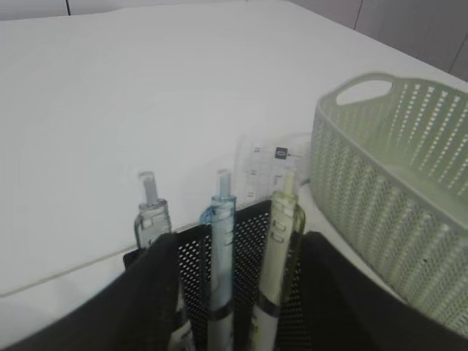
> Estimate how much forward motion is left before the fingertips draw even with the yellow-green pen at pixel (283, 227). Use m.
Around 0.027 meters.
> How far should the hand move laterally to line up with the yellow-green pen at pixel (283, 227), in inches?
Right: 0.7 inches.
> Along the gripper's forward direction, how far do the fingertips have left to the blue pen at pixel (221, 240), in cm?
Around 3.0 centimeters.
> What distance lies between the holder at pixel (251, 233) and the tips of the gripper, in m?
Around 0.048 meters.
